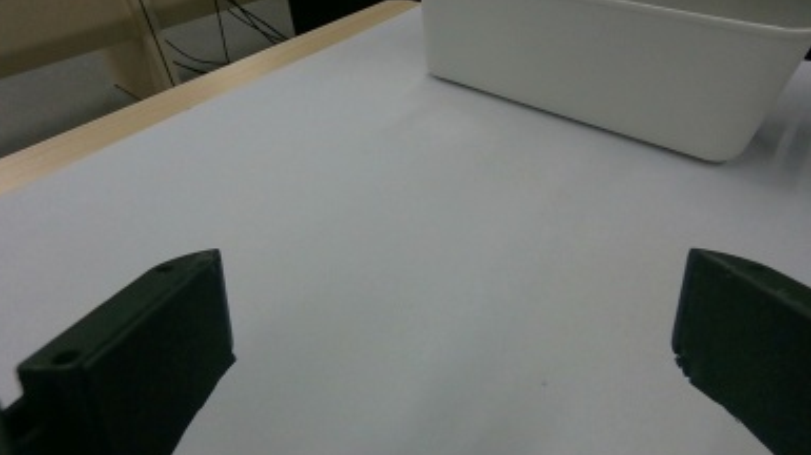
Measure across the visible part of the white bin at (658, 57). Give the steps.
Real size ≈ 25.9 cm
Edge pixels: (430, 70), (793, 70)
Size in pixels = 793 − 430 = 363 px
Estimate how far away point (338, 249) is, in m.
0.27
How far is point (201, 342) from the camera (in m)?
0.08
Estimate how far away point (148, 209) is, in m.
0.29
